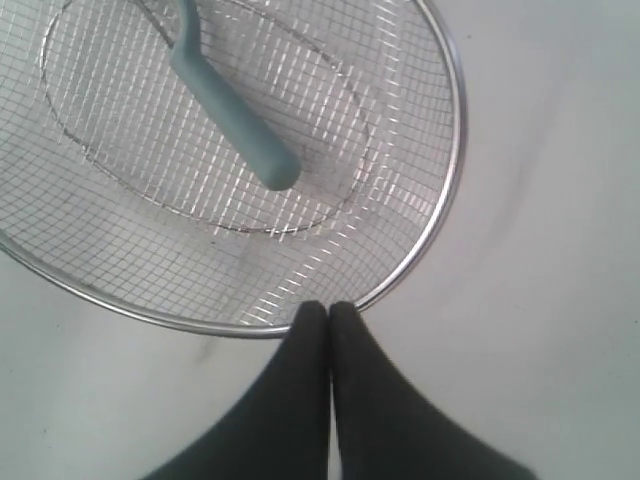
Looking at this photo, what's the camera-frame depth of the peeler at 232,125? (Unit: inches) The peeler at 232,125 lies at roughly 10.7 inches from the camera.
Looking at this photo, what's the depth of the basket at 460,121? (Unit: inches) The basket at 460,121 lies at roughly 8.4 inches from the camera.
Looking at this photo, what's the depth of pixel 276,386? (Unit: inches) Pixel 276,386 lies at roughly 3.3 inches from the camera.
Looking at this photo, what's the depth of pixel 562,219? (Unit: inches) Pixel 562,219 lies at roughly 10.6 inches from the camera.
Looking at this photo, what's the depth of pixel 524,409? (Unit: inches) Pixel 524,409 lies at roughly 11.1 inches from the camera.
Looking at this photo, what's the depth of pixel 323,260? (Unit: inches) Pixel 323,260 lies at roughly 11.6 inches from the camera.
